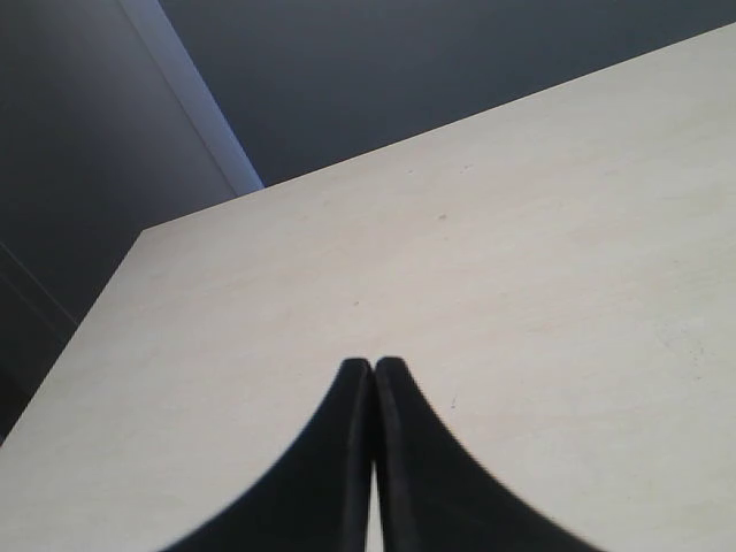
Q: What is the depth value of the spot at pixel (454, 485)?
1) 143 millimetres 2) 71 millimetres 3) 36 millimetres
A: 2
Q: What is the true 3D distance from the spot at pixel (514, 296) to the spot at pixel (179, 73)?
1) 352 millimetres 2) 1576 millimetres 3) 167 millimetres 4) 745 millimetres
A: 4
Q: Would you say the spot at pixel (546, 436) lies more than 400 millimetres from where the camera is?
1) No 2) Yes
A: 1
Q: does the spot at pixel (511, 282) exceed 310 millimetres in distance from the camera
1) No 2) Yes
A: 2
